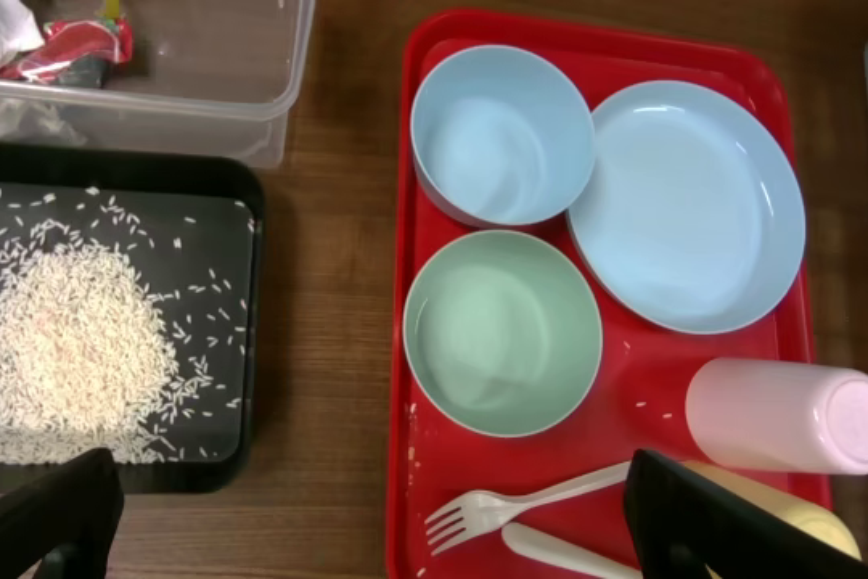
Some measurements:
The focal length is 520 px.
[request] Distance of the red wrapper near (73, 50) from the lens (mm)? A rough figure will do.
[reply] 323
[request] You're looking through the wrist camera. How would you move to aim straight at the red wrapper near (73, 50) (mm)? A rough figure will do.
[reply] 190 to the left / 65 up
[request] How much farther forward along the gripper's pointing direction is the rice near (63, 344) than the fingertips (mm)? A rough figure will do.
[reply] 192
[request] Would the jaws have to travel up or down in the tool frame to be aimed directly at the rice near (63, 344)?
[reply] down
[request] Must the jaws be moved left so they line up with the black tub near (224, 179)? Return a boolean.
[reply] true
